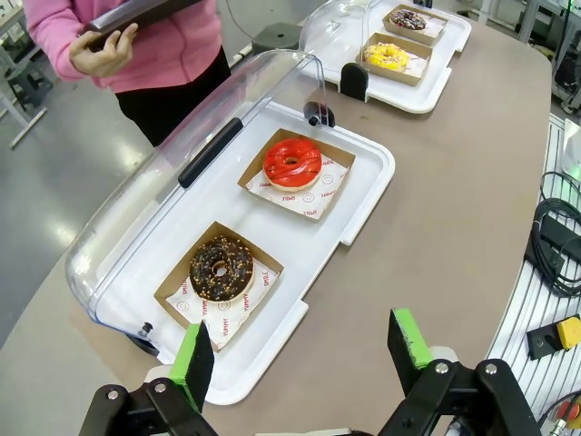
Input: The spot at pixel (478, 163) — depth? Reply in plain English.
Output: From the look of it, the spot at pixel (478, 163) is 51.1 cm from the camera.
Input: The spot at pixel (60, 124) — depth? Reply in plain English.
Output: From the look of it, the spot at pixel (60, 124) is 216.0 cm from the camera.
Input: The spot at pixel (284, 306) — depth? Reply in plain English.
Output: From the look of it, the spot at pixel (284, 306) is 43.0 cm from the camera.
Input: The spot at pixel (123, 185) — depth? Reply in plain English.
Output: From the look of it, the spot at pixel (123, 185) is 35.0 cm from the camera.
